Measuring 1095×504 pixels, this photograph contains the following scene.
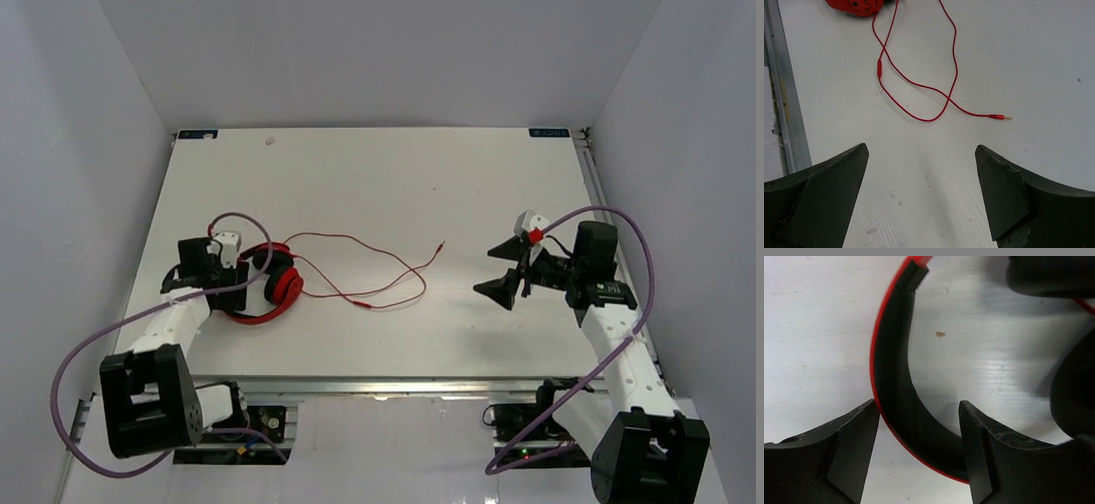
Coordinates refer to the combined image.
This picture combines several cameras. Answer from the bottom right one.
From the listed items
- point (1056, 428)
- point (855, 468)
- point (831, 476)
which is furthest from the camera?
point (1056, 428)

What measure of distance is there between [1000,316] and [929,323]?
0.049 m

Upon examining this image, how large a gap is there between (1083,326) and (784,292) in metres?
0.214

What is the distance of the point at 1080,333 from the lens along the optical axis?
136mm

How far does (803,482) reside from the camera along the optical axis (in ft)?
0.206

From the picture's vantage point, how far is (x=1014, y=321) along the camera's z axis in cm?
13.9

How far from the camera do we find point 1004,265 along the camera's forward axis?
5.05 inches

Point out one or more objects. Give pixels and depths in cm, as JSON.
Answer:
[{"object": "ear cup", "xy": [1074, 391], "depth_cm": 13.1}]

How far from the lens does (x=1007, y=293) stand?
0.133 m

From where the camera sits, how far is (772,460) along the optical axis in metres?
0.049

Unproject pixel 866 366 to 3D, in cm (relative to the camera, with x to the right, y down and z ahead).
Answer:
(-4.7, -1.2, 16.1)

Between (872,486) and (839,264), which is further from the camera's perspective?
(872,486)

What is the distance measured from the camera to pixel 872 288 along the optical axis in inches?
5.57

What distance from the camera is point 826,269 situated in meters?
0.140

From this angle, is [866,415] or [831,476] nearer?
[831,476]

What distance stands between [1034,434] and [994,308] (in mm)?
106

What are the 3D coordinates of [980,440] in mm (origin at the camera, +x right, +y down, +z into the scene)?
(24, 26, 88)

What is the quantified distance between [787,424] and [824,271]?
140mm
